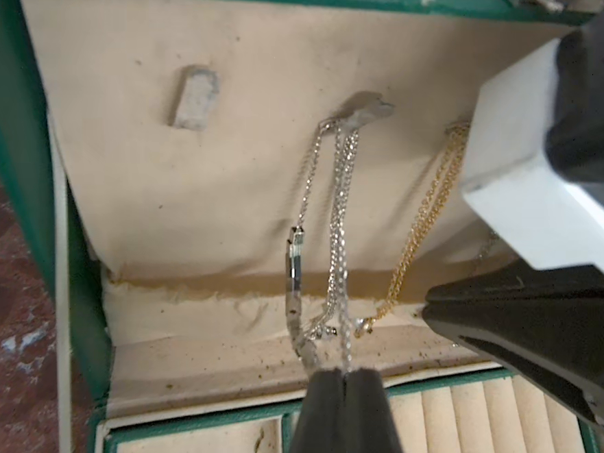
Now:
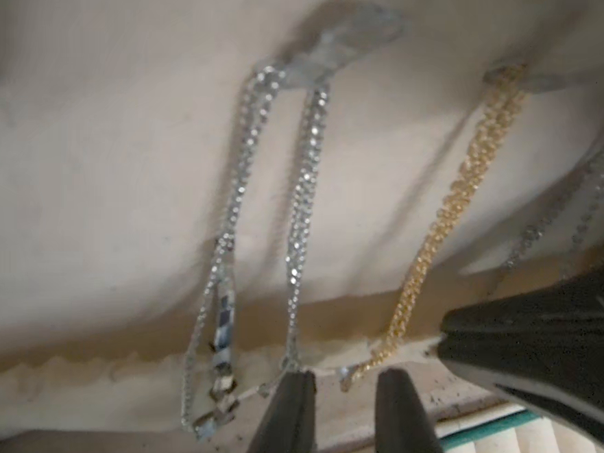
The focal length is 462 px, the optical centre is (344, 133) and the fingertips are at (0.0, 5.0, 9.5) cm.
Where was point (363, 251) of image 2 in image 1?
[374, 236]
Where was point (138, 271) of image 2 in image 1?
[237, 234]
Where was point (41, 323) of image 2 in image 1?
[178, 262]
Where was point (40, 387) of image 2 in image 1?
[178, 298]
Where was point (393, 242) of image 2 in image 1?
[392, 234]
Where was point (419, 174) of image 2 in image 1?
[409, 187]
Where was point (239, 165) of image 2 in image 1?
[307, 174]
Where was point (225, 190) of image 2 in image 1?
[297, 187]
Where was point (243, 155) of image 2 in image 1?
[309, 169]
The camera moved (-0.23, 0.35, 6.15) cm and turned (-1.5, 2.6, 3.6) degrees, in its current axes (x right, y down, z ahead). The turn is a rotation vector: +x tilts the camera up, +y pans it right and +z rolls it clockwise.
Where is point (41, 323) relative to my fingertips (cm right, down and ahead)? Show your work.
Same point in image 1: (178, 262)
Lens distortion: small
Corrected for the turn = (178, 262) rotated by (1.5, -2.6, -3.6) degrees = (163, 262)
Shift in x = 163 - 41 = 122 px
Pixels from centre = 163 - 344 = -181 px
Depth = (focal length × move right - pixels from centre × move ahead) / shift = (462 × (-0.23) - (-181) × 6.15) / 122 = (-106.26 - (-1113.15)) / 122 = 1006.89 / 122 = 8.3 cm
Right of the camera ≈ -5.5 cm
Down from the camera ≈ 3.2 cm
From the fingertips = (right, down, depth) - fingertips = (-5.5, 3.2, 8.3) - (0.0, 5.0, 9.5) = (-5.5, -1.8, -1.2) cm
Would the fingertips close on that exact spot? no
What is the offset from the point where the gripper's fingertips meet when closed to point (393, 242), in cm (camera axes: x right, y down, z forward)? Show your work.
Same point in image 1: (392, 234)
Lens distortion: small, but non-square pixels can throw off triangulation
Depth by eye ≈ 11.0 cm
Right of the camera ≈ 1.2 cm
Down from the camera ≈ 2.4 cm
From the fingertips = (right, down, depth) - fingertips = (1.2, 2.4, 11.0) - (0.0, 5.0, 9.5) = (1.2, -2.6, 1.5) cm
Would the fingertips close on that exact spot? no
